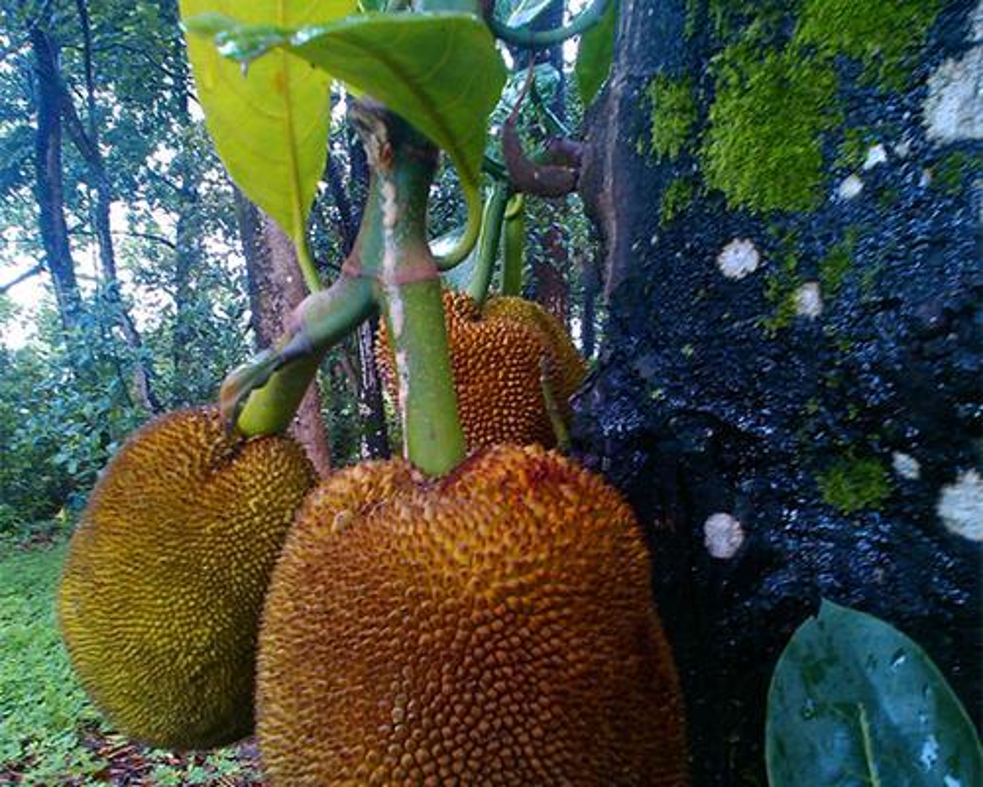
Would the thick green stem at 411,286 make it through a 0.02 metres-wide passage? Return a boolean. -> false
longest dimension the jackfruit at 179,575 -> 0.252 metres
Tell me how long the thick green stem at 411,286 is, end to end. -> 0.248 metres
